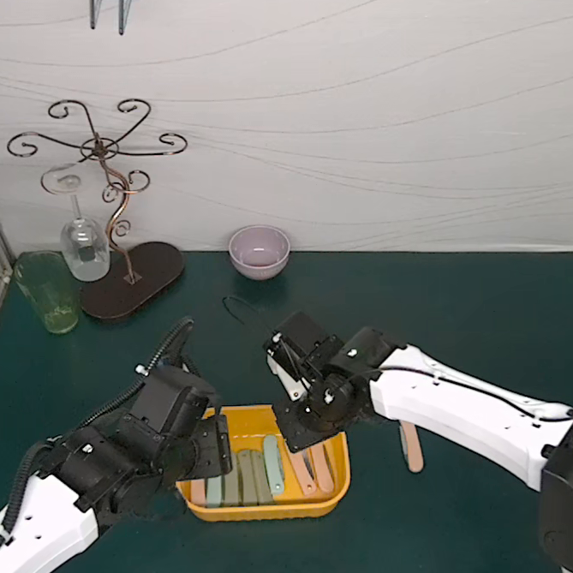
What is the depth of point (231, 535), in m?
0.895
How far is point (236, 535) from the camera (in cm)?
89.7
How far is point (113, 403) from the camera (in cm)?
60.8
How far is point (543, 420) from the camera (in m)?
0.523
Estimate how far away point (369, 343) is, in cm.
64.7
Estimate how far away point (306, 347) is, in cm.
69.1
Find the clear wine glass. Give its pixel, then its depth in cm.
(92, 261), 94.3 cm
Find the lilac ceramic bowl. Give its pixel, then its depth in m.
(257, 253), 1.208 m
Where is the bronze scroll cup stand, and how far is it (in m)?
(135, 282), 1.179 m
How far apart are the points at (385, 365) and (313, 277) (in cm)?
63.1
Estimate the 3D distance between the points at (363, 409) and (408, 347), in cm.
7.8
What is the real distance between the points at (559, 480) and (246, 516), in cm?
51.3
